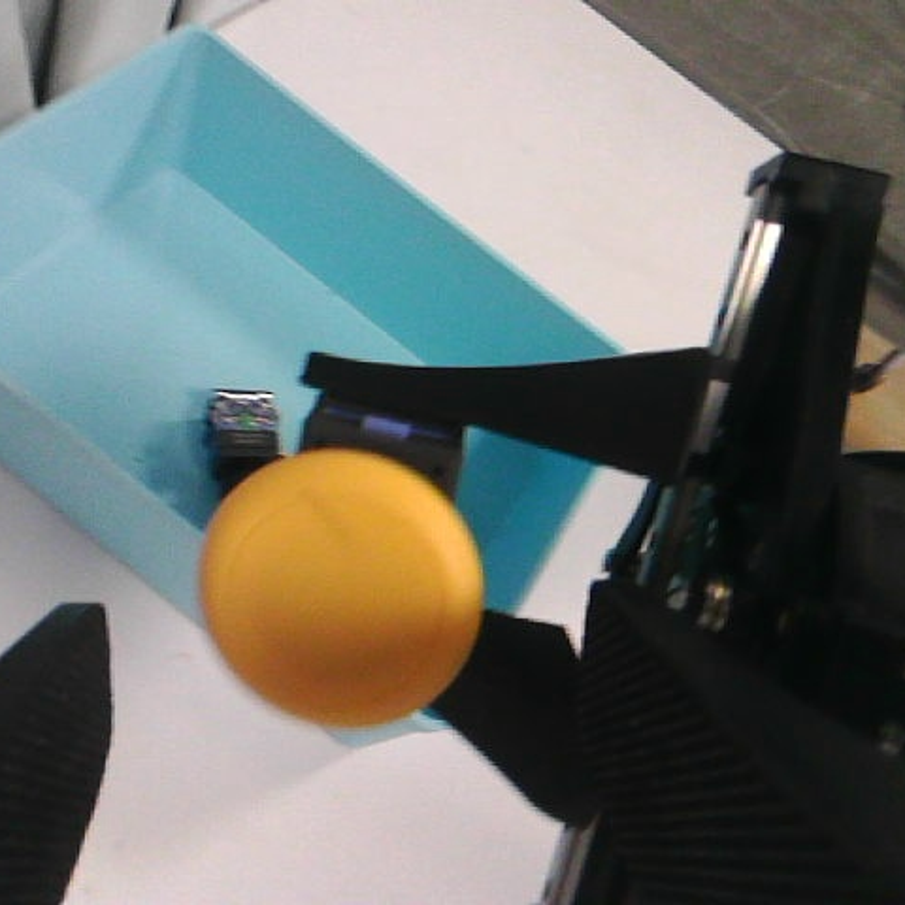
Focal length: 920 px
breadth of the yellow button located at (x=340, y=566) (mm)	36
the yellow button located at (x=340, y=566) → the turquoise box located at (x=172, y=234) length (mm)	471
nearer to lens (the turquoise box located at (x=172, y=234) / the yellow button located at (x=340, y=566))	yellow button
